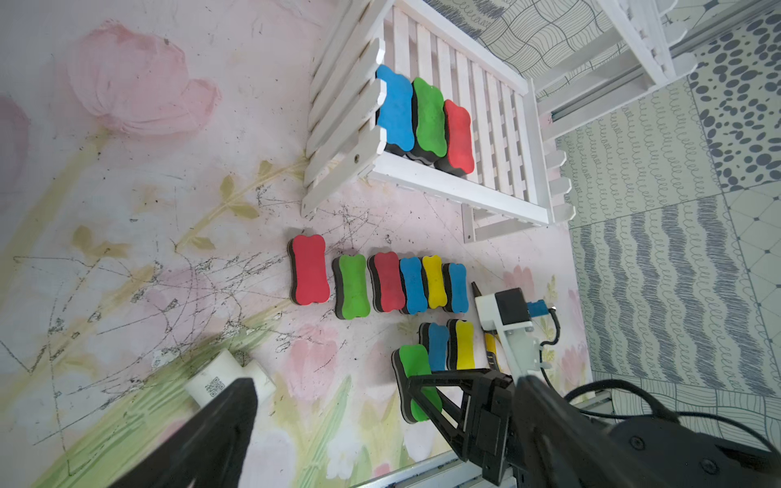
spatial distance the green eraser located at column 354, row 306 to the blue eraser located at column 410, row 266: 10.0 centimeters
the green eraser located at column 354, row 306 width, estimated: 3.6 centimeters
the red eraser located at column 310, row 290 width (real): 3.5 centimeters
